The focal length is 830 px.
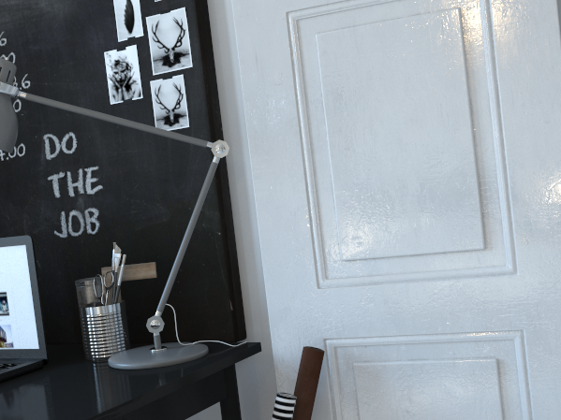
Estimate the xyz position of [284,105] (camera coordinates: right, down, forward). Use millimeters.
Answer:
(8, -229, 1825)

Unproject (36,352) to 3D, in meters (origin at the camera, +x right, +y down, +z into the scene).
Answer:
(-0.58, 0.34, 1.93)

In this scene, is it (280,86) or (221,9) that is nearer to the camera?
(280,86)

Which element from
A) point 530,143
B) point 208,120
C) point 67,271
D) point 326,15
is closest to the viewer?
point 530,143

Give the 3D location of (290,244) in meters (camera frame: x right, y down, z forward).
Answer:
(0.02, 0.08, 1.84)

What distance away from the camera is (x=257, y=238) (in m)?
2.07

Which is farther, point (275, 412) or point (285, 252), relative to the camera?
point (285, 252)

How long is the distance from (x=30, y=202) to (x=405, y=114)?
1.15 meters

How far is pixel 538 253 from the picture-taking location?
1675 mm

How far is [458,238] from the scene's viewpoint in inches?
67.8

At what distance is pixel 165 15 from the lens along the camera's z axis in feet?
6.81

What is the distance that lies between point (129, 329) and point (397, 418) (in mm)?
788

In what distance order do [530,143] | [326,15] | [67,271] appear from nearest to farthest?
1. [530,143]
2. [326,15]
3. [67,271]

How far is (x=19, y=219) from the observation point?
2.36m

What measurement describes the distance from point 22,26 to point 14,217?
1.77ft

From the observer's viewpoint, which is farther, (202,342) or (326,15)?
(202,342)

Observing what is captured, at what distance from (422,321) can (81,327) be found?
859 millimetres

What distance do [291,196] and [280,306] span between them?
0.81 ft

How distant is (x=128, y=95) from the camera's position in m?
2.15

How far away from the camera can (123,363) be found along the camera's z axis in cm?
179

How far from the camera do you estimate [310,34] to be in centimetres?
180

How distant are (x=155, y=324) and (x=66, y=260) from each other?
0.54 metres

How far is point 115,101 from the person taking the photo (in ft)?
7.11
